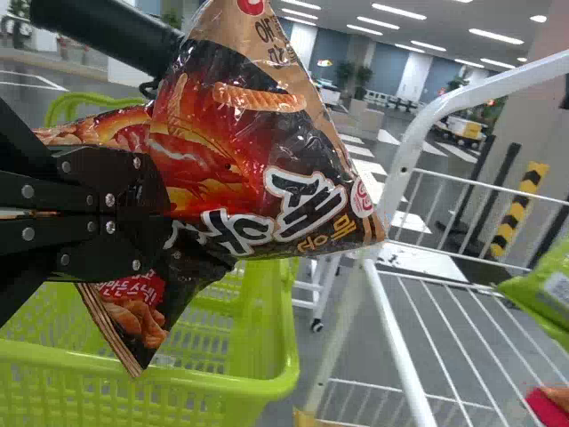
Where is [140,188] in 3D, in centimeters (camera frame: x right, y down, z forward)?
(-6.0, -0.9, 14.1)

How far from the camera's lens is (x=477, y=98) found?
0.28 metres

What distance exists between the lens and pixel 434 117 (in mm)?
290

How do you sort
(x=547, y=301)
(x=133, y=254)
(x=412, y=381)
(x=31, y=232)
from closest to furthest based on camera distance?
(x=31, y=232)
(x=133, y=254)
(x=412, y=381)
(x=547, y=301)

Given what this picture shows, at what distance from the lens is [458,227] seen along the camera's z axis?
3.23 meters

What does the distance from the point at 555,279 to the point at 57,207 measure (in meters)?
0.35

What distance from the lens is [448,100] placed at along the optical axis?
28.6 cm

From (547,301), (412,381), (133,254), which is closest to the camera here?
(133,254)

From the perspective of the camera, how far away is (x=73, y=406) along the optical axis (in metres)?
0.26

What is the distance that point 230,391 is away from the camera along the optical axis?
9.88 inches

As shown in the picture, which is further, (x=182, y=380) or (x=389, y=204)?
(x=389, y=204)

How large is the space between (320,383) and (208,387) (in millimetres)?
210

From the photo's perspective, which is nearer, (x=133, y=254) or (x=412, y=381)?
(x=133, y=254)

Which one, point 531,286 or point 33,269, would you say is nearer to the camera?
point 33,269

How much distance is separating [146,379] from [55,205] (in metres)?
0.19

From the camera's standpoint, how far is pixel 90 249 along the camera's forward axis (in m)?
0.12

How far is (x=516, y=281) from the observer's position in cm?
31.2

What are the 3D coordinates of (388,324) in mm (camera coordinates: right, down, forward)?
(75, 85, 263)

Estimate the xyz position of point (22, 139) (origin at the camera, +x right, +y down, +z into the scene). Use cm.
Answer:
(-7.3, -2.0, 9.5)

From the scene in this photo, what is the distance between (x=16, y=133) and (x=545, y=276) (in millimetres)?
360

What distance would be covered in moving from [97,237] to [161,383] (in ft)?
0.57

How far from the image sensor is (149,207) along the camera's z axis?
0.15m

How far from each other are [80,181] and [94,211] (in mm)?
11
